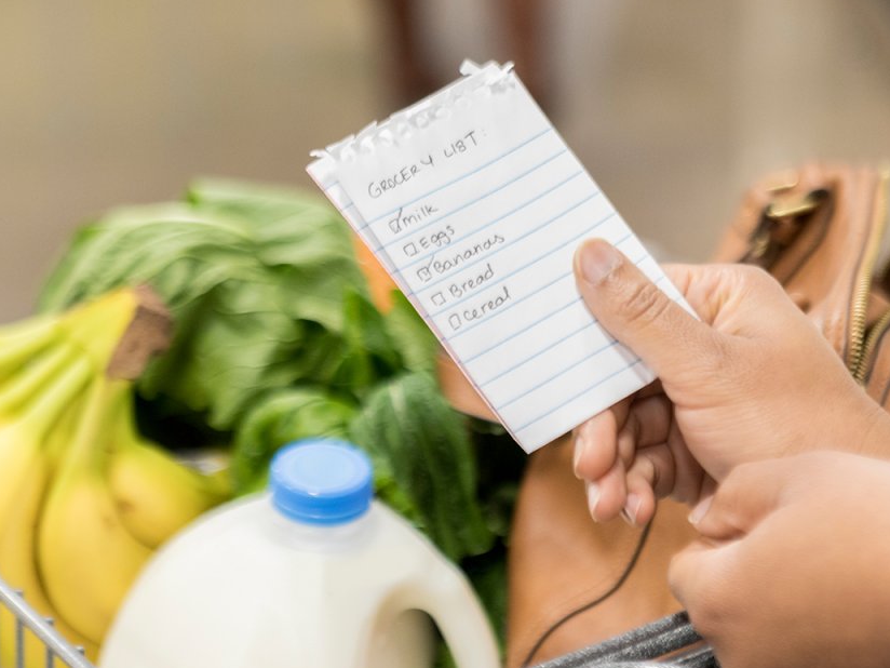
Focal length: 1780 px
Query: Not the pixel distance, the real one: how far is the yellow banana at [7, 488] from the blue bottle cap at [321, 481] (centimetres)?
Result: 16.2 cm.
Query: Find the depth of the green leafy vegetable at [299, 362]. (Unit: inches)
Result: 33.4 in.
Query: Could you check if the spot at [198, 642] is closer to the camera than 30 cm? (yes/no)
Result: No.
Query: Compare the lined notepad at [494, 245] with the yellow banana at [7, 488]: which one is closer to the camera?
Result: The lined notepad.
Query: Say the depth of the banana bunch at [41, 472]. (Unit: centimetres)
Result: 79.7 cm.
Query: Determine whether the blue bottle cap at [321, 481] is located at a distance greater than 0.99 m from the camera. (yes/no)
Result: No.
